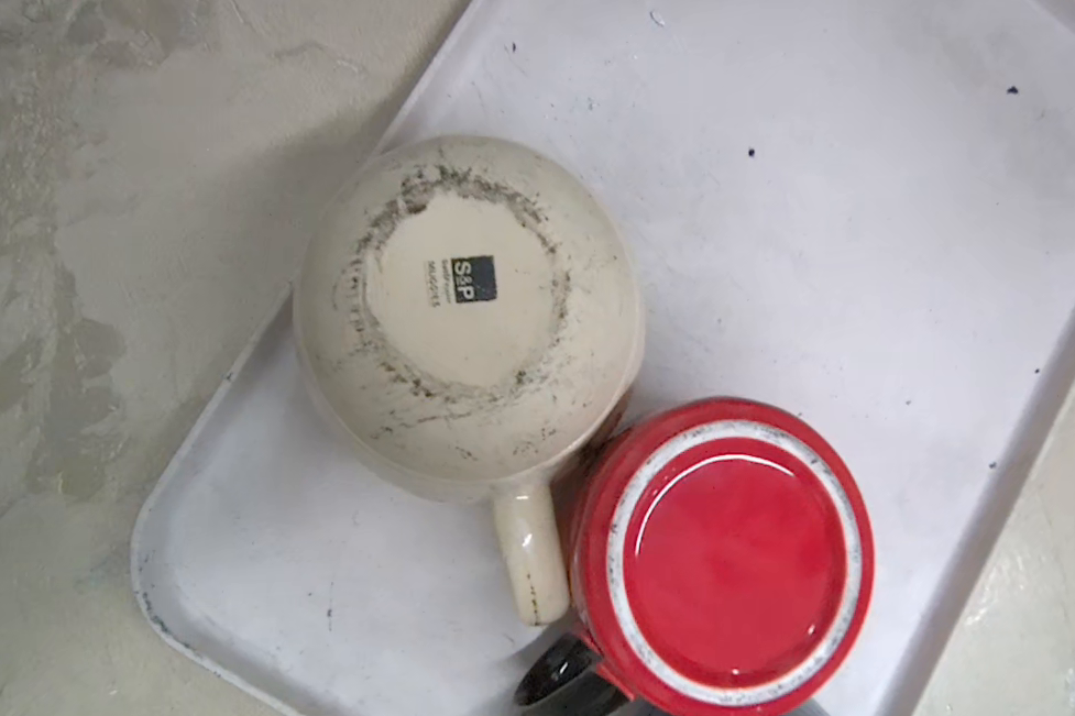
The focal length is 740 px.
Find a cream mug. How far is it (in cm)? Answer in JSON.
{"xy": [464, 295], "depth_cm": 18.5}
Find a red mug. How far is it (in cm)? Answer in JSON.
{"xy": [722, 533], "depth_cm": 19.7}
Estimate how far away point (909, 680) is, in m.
0.287
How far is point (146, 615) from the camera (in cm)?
23.8
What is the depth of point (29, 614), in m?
0.247
